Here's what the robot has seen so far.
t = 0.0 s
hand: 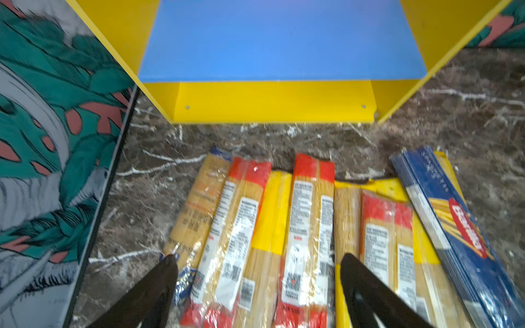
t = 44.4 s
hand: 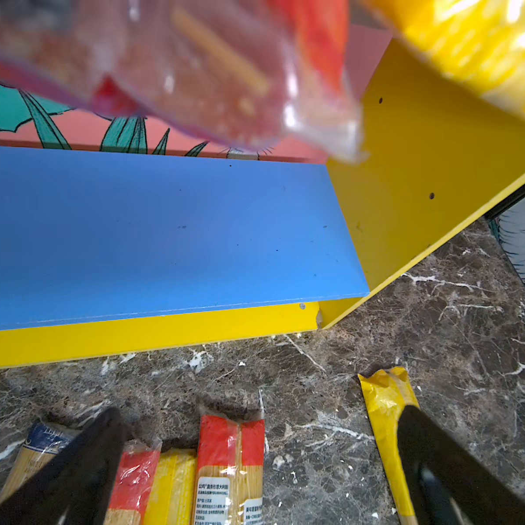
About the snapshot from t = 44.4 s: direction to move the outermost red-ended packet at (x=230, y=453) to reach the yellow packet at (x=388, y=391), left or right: right
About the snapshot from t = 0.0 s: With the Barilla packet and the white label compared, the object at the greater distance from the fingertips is the Barilla packet.
